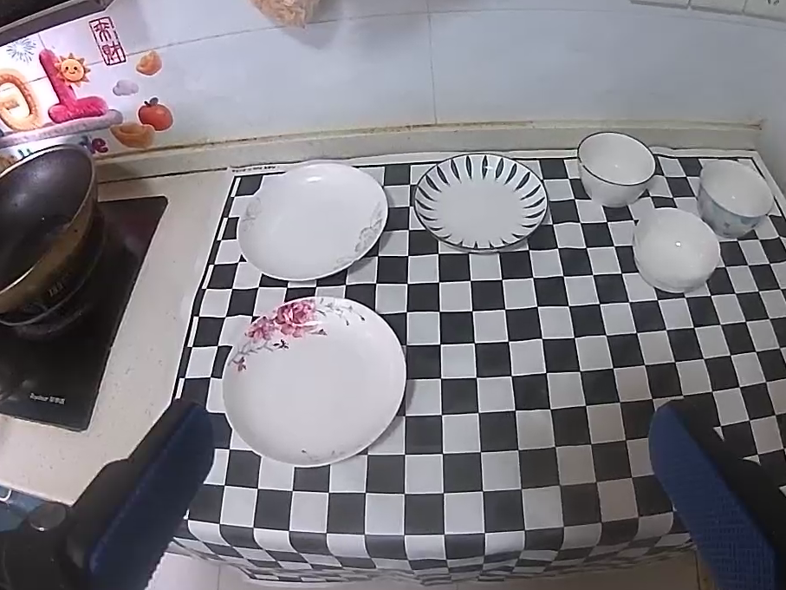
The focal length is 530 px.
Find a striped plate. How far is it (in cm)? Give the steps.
Pixel: (480, 203)
Endpoints: (411, 202), (548, 202)
Size in pixels = 548 − 411 = 137 px
True size ≈ 19.5 cm
Depth = focal length × true size / size in pixels = 530 × 19.5 / 137 = 75.4 cm
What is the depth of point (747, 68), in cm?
73.7
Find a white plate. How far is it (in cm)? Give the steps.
Pixel: (314, 220)
Endpoints: (237, 235), (387, 205)
Size in pixels = √((387 − 237)² + (235 − 205)²) = 153 px
True size ≈ 22.1 cm
Depth = focal length × true size / size in pixels = 530 × 22.1 / 153 = 76.6 cm
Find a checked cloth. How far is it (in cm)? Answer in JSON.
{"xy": [513, 353], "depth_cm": 60.2}
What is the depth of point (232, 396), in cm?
57.0
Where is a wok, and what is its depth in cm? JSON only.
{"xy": [19, 232], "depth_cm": 76.4}
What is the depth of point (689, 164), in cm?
78.8
